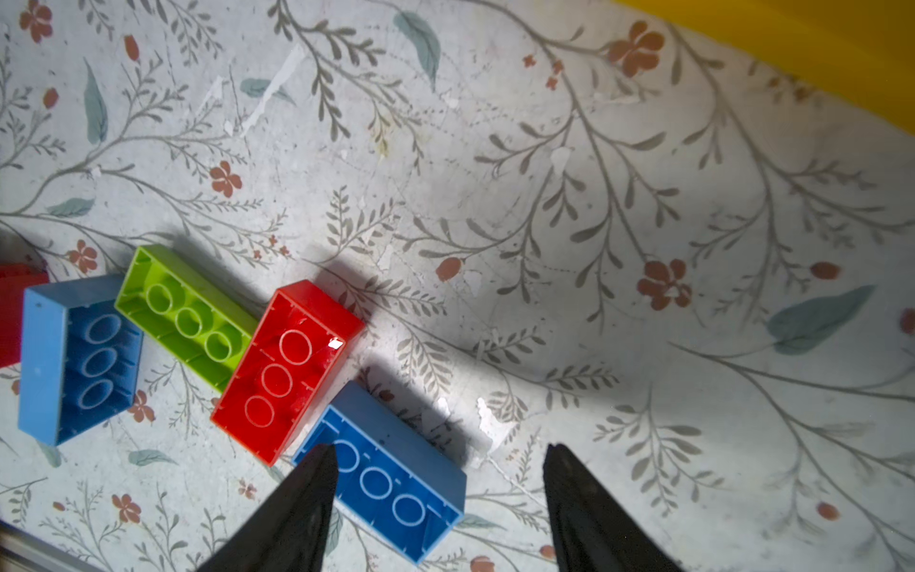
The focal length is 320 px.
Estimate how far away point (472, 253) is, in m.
0.127
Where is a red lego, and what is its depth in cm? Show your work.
Location: (297, 352)
Edges: (236, 440), (328, 296)
Size in the image = √((328 − 236)² + (440 − 296)²) = 171 px
Real size ≈ 6.8 cm
Distance from the camera = focal length × real size ÷ size in the image = 320 × 6.8 ÷ 171 = 12.7 cm
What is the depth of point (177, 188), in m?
0.142
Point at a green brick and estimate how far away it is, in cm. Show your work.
Location: (169, 301)
Edges: (161, 343), (210, 282)
Size in the image = √((210 − 161)² + (343 − 282)²) = 78 px
Real size ≈ 3.5 cm
Distance from the camera = focal length × real size ÷ size in the image = 320 × 3.5 ÷ 78 = 14.4 cm
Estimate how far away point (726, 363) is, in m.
0.119
